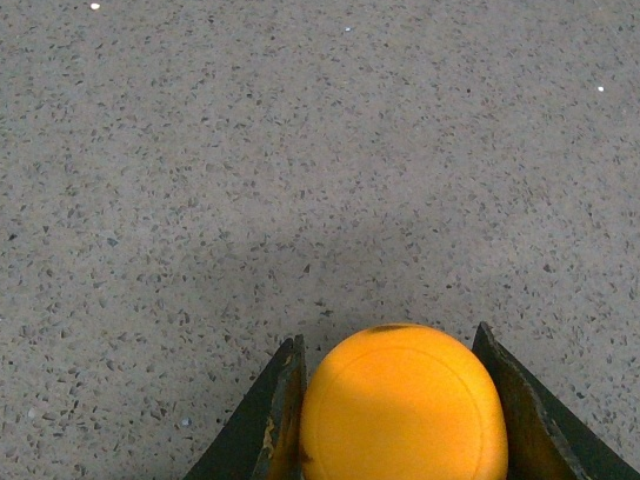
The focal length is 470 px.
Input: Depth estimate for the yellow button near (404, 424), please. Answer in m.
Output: 0.076 m
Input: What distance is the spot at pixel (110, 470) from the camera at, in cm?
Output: 13.5 cm
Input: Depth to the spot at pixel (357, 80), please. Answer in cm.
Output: 21.6 cm
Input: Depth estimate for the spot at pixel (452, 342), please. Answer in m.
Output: 0.083 m
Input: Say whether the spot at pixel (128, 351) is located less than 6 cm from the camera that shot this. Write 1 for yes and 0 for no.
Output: 0
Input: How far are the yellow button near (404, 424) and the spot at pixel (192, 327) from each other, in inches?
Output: 3.9 in
